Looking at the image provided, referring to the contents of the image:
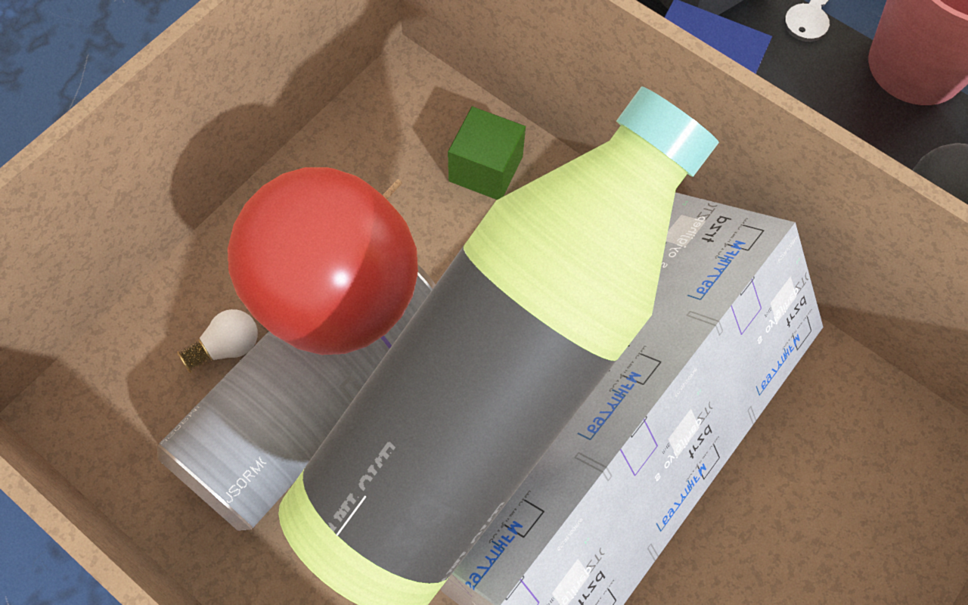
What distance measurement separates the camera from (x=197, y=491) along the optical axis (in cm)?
38.8

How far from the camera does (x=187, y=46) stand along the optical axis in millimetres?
401

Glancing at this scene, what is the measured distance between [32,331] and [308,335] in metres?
0.15

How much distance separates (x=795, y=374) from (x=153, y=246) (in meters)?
0.32

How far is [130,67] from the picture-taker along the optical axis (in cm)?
38.8

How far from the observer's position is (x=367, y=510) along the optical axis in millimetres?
304

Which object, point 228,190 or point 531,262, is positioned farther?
point 228,190

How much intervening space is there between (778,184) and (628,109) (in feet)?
0.48

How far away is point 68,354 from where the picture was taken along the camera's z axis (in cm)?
46.2

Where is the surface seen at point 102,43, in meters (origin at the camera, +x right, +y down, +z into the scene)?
(-0.212, -0.144, 0.540)

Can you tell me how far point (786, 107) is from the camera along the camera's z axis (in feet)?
1.26

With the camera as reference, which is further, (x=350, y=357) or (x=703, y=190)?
(x=703, y=190)

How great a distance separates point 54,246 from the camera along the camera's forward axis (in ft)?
1.34

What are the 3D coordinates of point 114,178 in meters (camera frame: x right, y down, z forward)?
(-0.158, -0.053, 0.415)

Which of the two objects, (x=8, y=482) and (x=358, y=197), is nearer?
(x=8, y=482)

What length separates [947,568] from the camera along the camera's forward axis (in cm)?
42.8

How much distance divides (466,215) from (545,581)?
0.21 meters
